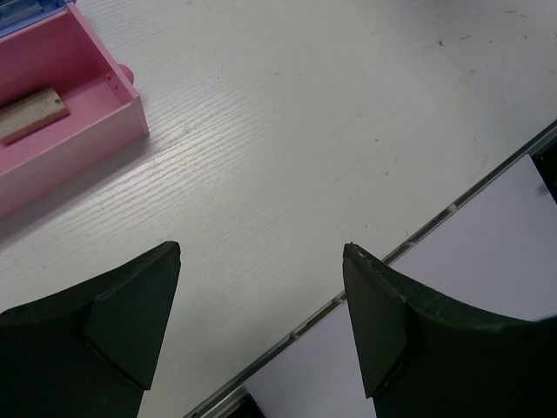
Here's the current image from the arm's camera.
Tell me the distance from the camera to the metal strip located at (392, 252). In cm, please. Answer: 34.0
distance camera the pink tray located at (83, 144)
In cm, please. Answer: 23.2
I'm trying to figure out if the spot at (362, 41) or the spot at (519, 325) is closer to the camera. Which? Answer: spot at (519, 325)
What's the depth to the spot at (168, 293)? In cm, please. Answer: 13.6
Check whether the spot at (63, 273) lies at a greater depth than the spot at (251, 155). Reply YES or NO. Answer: NO
